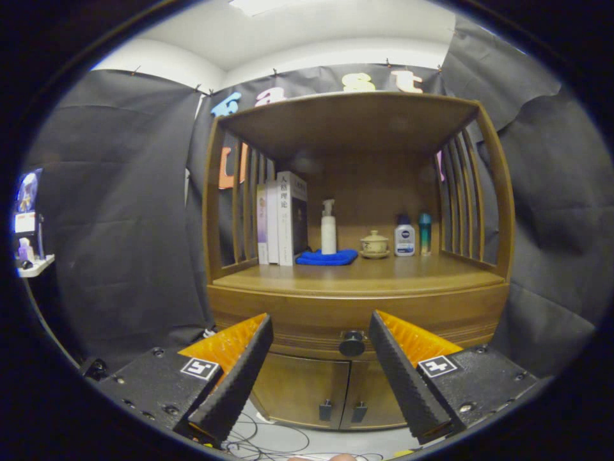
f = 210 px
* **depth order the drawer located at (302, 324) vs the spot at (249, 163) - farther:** spot at (249, 163)
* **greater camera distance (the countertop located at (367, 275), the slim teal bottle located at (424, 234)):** slim teal bottle
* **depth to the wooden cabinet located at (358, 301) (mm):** 264
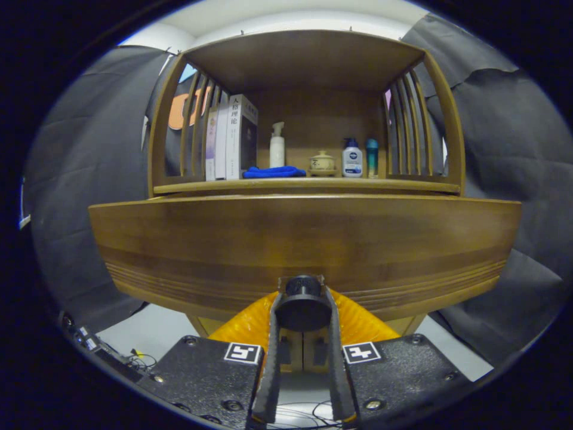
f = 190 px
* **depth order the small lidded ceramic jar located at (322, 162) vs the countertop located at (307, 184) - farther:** small lidded ceramic jar
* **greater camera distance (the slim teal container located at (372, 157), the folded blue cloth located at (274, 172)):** slim teal container
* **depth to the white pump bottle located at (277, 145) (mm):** 526
